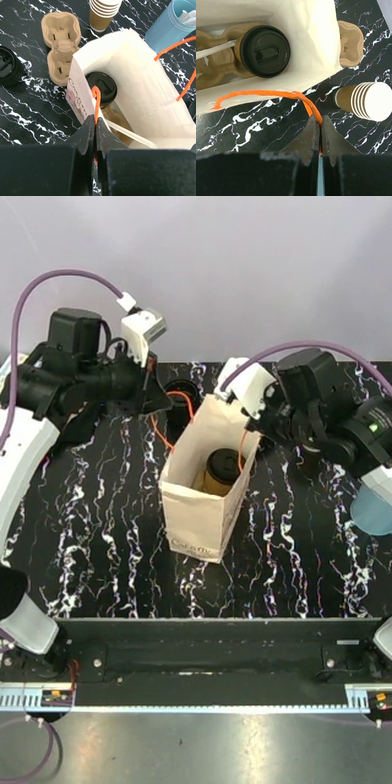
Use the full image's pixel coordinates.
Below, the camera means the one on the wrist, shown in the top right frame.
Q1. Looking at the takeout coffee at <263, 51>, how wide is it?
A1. I'd put it at 9 cm.

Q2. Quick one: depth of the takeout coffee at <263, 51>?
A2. Depth: 32 cm.

